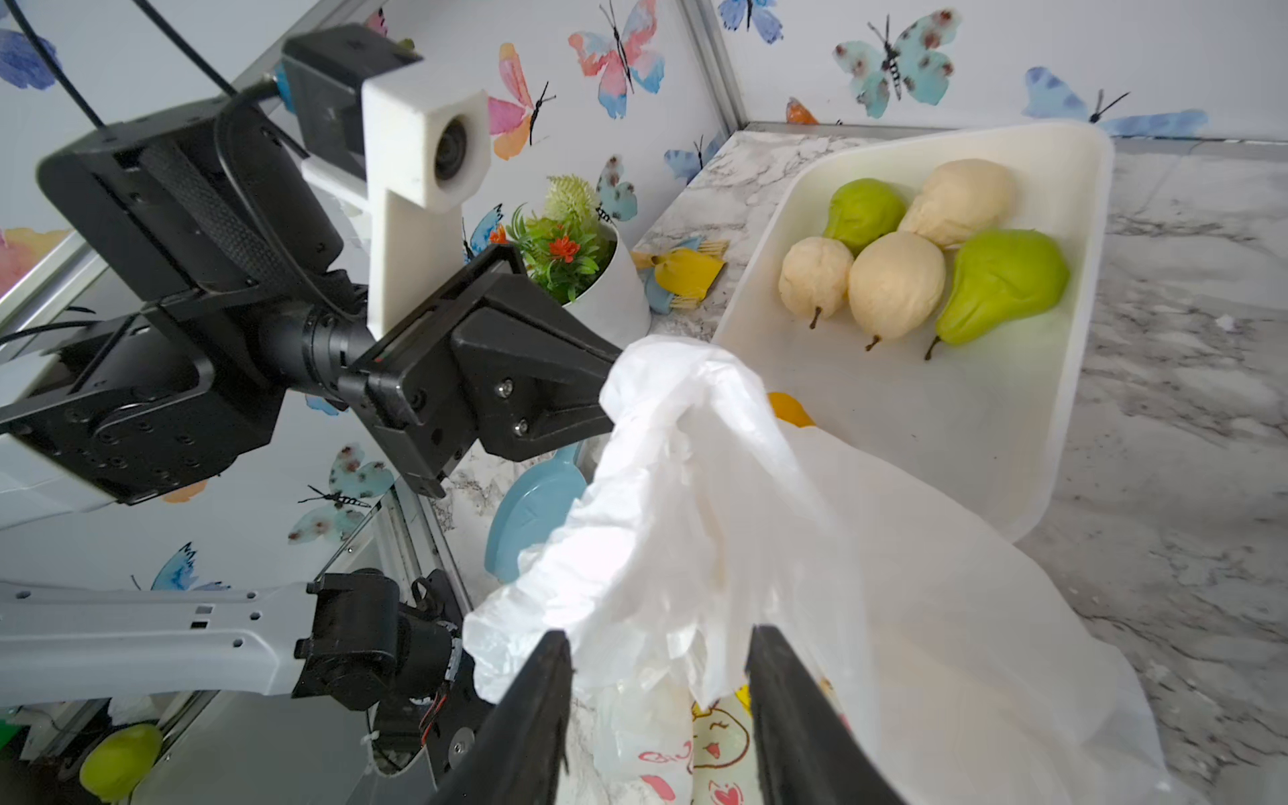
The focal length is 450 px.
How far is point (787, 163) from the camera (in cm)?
61.6
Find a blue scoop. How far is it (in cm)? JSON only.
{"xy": [534, 507], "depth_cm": 50.9}
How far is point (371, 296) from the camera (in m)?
0.155
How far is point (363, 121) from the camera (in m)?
0.118
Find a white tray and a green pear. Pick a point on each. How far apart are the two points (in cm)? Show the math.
White tray: pixel (963, 417), depth ≈ 34.4 cm
Green pear: pixel (1008, 272), depth ≈ 32.7 cm
Gap in the image plane ≈ 10.1 cm
Depth gap = 34.4 − 32.7 = 1.7 cm
Total distance = √(gap in the image plane² + depth gap²) = √(10.1² + 1.7²) = 10.2 cm
